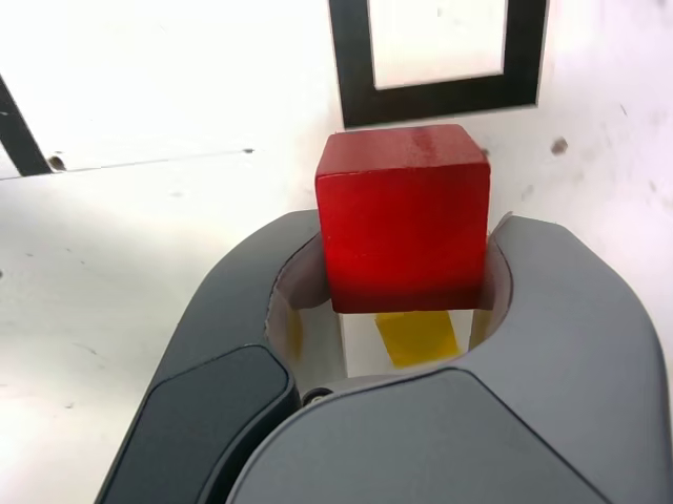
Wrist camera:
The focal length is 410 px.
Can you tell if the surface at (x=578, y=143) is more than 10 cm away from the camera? yes
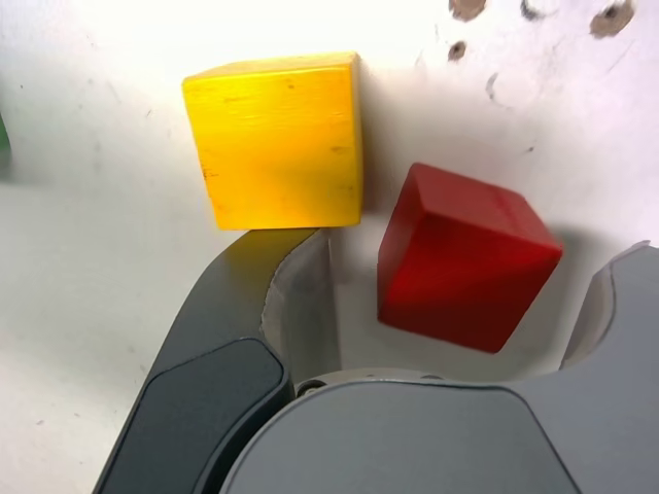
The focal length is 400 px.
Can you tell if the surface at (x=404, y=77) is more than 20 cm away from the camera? no
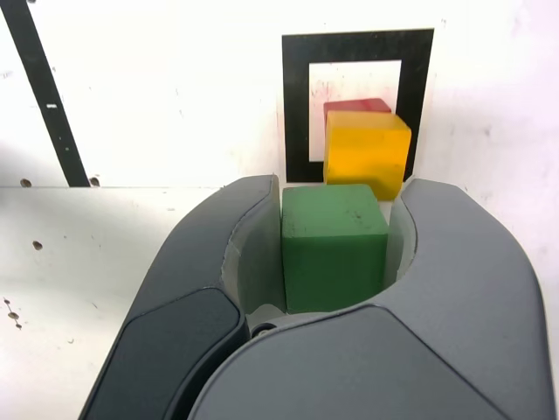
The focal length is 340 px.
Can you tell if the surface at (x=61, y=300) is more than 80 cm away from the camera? no
